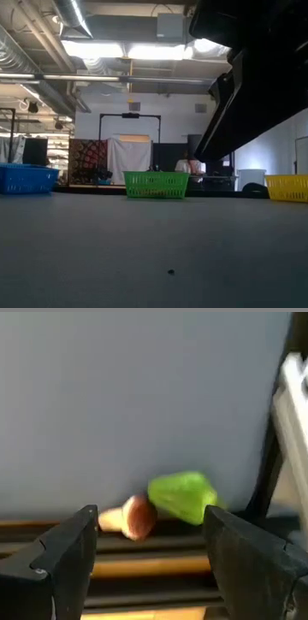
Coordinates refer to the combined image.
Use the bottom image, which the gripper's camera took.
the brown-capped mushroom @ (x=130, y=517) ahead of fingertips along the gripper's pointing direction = 5.0 centimetres
